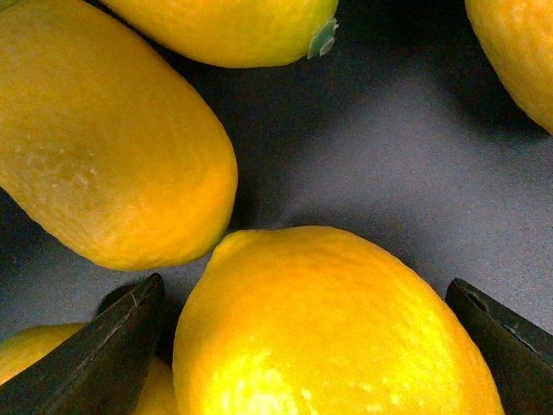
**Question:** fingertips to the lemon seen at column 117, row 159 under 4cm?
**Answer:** nope

